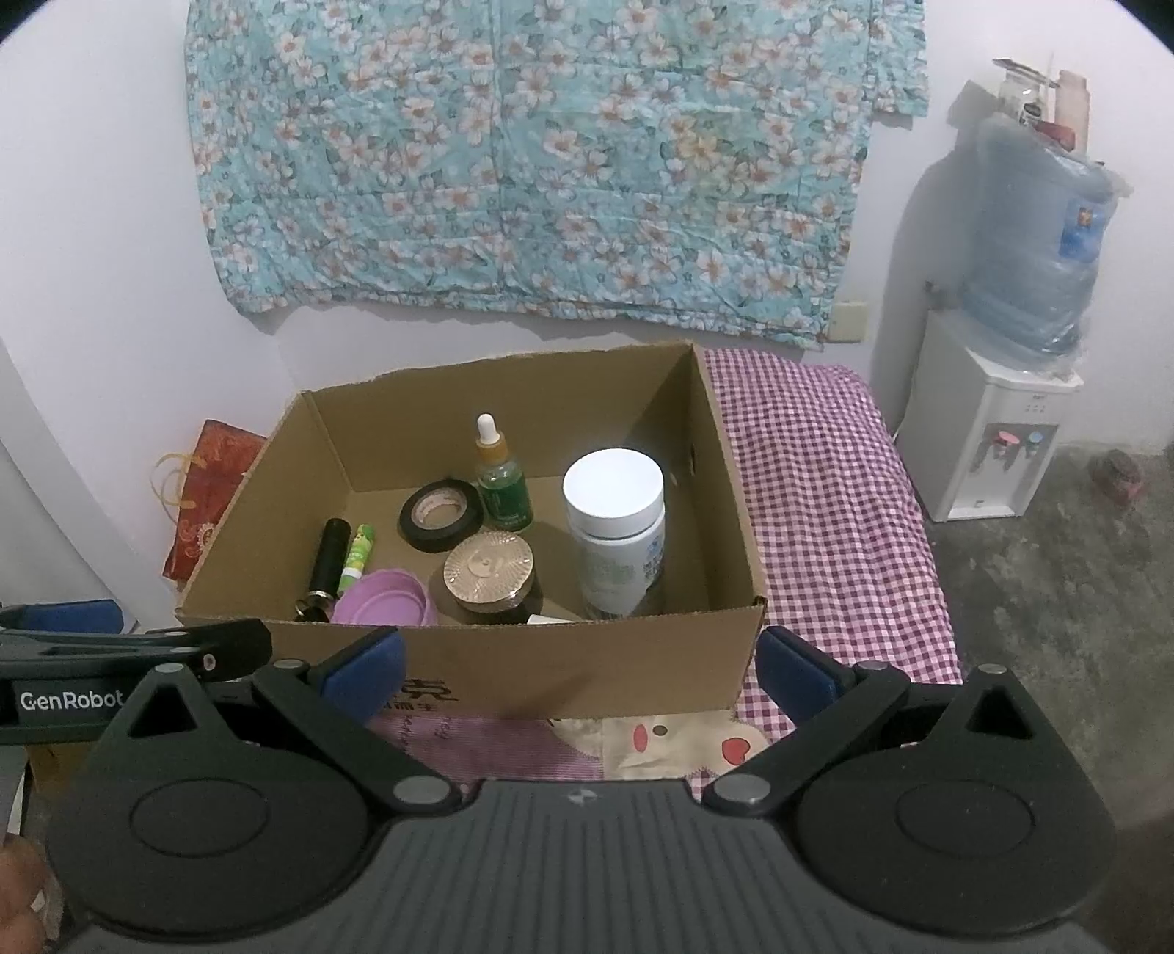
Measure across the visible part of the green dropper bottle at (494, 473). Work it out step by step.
Real size ≈ 3.0 cm
Edge pixels: (476, 478), (519, 467)
Size in the image = √((519 − 476)² + (478 − 467)²) = 44 px
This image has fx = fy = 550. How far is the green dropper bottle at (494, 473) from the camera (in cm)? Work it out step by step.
Distance = focal length × real size / size in the image = 550 × 3.0 / 44 = 37.5 cm
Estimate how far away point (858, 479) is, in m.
0.398
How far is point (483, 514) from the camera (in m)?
0.419
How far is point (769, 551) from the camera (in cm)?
36.7
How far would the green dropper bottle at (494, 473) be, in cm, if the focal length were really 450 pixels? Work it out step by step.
Distance = focal length × real size / size in the image = 450 × 3.0 / 44 = 30.7 cm
